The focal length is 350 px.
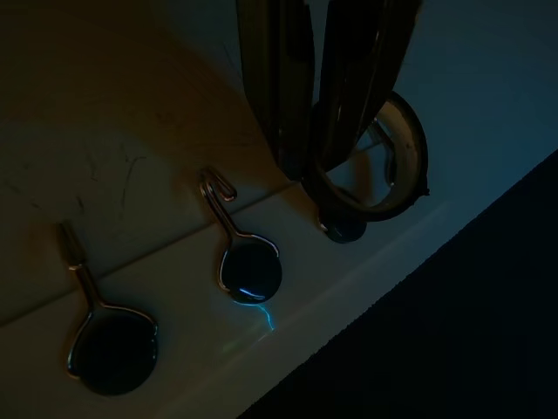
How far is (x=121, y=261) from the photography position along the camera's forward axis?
89 millimetres

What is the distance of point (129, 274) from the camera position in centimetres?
8.8

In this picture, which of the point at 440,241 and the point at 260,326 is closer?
the point at 260,326

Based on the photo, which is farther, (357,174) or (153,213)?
(357,174)

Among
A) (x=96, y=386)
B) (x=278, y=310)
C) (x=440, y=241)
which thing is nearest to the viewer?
(x=96, y=386)

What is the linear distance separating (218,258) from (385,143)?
0.258 ft

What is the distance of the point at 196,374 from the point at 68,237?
4.9cm

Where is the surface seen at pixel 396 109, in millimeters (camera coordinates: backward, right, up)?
(-109, 37, 34)

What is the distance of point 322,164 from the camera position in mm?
91

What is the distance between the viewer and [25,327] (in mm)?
76

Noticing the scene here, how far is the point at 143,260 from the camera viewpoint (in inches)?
3.57

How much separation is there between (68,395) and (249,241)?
0.189ft

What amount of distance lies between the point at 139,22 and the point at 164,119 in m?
0.028

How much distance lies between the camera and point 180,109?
100mm

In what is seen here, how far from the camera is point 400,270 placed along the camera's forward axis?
13.5cm

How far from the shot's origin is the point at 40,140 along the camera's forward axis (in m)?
0.084

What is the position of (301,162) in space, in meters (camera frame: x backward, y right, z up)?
(-0.091, 0.006, 0.014)

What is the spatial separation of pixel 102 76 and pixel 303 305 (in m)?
0.089

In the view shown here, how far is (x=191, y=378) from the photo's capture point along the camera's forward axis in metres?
0.092

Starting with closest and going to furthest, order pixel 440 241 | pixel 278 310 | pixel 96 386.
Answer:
pixel 96 386 < pixel 278 310 < pixel 440 241

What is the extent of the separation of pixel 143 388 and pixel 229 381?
0.92 inches

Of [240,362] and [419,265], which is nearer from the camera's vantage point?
[240,362]

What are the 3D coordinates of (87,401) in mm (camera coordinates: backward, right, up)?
(-80, -45, -44)
